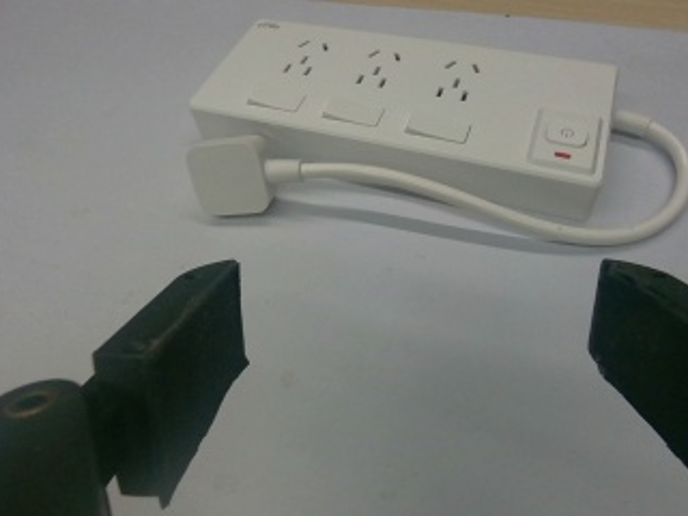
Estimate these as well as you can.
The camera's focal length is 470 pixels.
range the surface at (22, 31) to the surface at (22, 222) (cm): 21
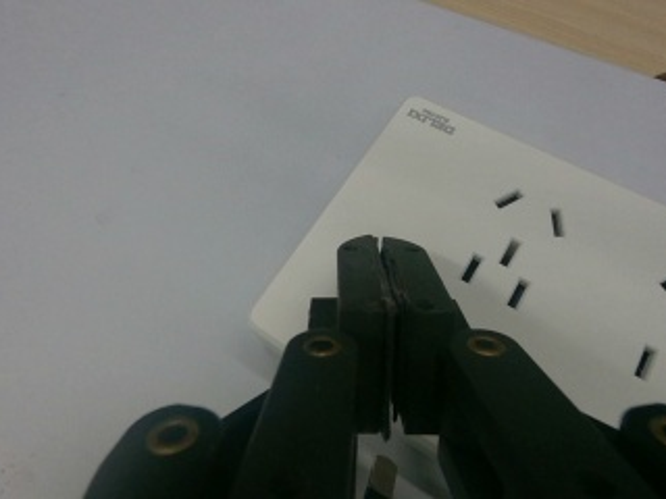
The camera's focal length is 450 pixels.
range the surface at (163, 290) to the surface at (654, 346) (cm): 14
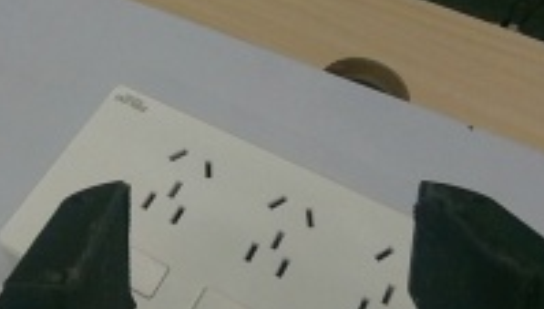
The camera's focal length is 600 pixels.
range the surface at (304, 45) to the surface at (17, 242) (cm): 19
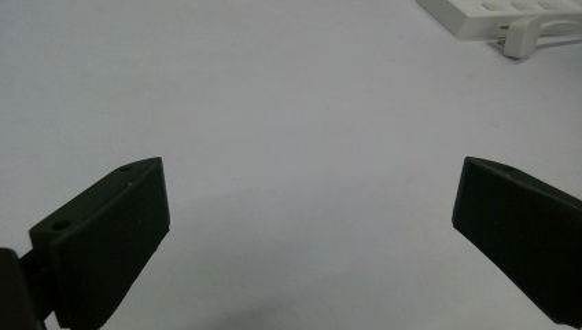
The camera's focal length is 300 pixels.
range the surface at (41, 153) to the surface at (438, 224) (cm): 23
